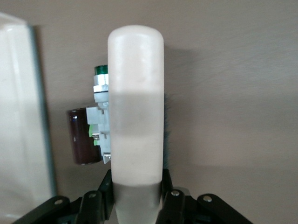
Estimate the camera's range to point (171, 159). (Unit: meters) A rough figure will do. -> 0.17 meters, roughly.
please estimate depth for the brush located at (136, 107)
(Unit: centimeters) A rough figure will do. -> Approximately 10 centimeters.
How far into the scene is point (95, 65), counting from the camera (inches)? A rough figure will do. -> Approximately 7 inches.
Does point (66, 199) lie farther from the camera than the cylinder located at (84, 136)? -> no
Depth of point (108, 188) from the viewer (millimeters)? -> Around 128 millimeters.
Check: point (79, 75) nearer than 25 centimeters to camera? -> yes
